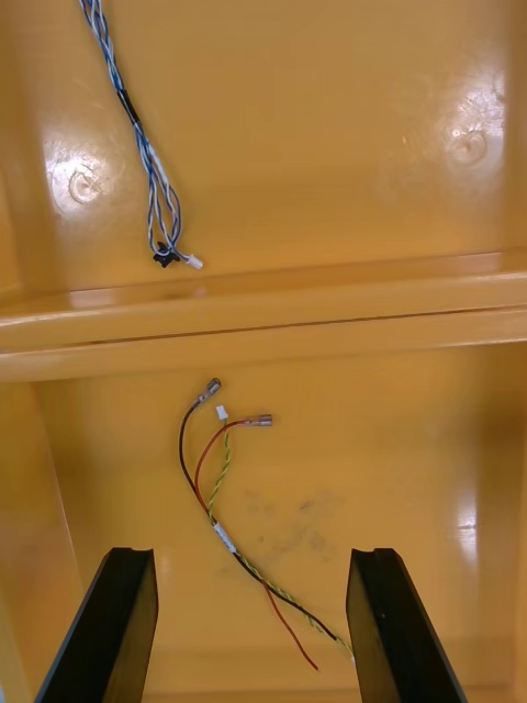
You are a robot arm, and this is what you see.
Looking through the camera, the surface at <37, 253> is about 9.8 inches away.
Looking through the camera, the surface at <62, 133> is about 9.1 inches away.
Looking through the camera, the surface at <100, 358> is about 7.7 inches away.
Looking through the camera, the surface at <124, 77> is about 8.8 inches away.
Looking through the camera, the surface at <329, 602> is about 11.7 inches away.
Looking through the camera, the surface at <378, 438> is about 10.5 inches away.
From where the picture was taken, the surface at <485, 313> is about 7.2 inches away.
